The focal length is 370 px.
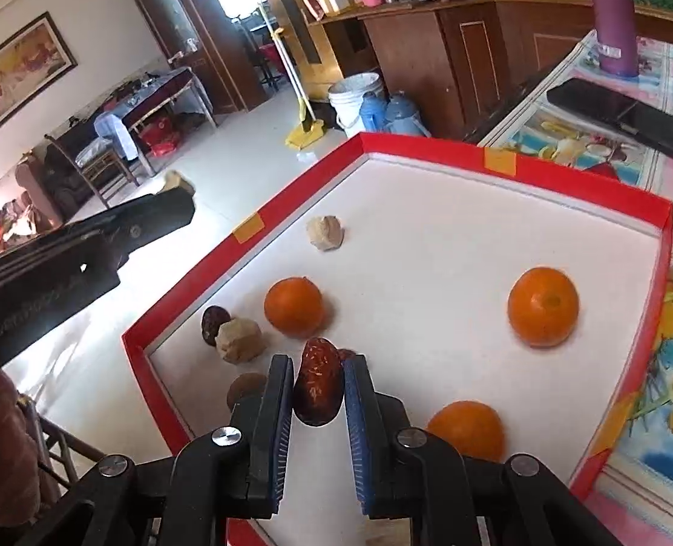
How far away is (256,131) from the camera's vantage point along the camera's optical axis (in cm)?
281.1

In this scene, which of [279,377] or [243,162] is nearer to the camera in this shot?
[279,377]

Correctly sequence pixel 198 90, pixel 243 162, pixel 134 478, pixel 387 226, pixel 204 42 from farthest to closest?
pixel 198 90 → pixel 204 42 → pixel 243 162 → pixel 387 226 → pixel 134 478

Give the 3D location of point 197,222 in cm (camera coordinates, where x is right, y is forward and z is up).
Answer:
(-80.6, 205.0, 29.3)

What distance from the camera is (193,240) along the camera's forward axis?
1919 mm

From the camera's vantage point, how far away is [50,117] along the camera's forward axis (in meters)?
3.275

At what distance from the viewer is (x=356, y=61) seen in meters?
1.885

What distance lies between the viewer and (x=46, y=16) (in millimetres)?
2660

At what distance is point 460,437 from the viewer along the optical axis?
0.118 m

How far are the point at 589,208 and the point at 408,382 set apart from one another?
0.158 m

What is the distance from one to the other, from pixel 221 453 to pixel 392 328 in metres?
0.133

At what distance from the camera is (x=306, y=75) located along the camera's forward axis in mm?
2130

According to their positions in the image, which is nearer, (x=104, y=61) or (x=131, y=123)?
(x=131, y=123)

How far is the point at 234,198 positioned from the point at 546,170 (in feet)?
6.736

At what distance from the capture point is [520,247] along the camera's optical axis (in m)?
0.198

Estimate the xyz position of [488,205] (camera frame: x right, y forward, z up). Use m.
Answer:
(0.101, 0.231, 0.044)

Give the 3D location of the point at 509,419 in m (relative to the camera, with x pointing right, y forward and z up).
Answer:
(0.074, 0.138, -0.062)

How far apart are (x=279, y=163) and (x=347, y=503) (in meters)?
2.245

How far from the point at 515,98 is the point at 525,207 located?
8.03 inches

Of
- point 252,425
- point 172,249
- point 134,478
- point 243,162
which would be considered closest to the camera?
point 134,478

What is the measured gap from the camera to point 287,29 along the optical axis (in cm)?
190.3

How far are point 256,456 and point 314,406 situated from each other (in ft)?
0.131
